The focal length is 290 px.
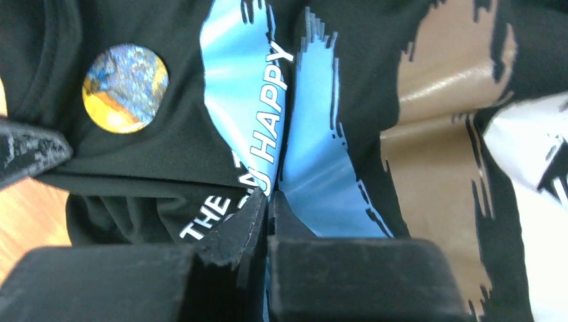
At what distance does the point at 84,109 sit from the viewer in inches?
5.84

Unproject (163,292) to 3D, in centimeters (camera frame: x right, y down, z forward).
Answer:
(-1.3, 1.5, 3.1)

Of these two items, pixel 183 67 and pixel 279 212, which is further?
pixel 183 67

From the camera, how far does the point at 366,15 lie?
0.128 m

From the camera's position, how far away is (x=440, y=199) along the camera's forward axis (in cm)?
13.5

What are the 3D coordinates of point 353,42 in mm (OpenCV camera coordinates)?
(33, -53, 130)

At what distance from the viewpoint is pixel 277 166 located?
13.1 cm

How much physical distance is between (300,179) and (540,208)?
0.107 meters

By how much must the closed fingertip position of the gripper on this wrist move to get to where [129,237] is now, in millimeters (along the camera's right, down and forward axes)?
(-76, 24, 6)

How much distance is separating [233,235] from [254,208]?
0.026 meters

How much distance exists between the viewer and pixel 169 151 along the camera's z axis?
13.9cm

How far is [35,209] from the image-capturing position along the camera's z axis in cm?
18.8

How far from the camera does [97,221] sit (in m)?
0.165

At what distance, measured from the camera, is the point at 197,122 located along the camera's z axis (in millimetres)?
139

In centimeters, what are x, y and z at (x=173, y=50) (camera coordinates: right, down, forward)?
(-5.2, -5.3, 13.9)

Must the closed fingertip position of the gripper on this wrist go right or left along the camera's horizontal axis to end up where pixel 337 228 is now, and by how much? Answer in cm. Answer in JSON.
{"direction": "right", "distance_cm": 3.4}

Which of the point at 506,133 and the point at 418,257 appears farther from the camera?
the point at 506,133

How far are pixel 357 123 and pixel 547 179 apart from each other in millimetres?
85

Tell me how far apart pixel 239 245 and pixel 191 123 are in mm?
81

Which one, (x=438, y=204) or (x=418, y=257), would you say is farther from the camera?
(x=438, y=204)

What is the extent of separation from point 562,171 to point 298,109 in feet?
0.380

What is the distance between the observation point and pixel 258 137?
0.426 ft

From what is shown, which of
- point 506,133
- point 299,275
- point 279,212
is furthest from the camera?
point 506,133

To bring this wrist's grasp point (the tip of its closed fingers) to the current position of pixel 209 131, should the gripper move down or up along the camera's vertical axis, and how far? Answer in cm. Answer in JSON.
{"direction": "up", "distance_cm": 3.1}

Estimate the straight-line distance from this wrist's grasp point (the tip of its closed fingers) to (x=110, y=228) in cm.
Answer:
9.6

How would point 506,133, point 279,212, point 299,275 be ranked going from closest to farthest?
point 299,275, point 279,212, point 506,133

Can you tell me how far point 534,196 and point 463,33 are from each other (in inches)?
3.09
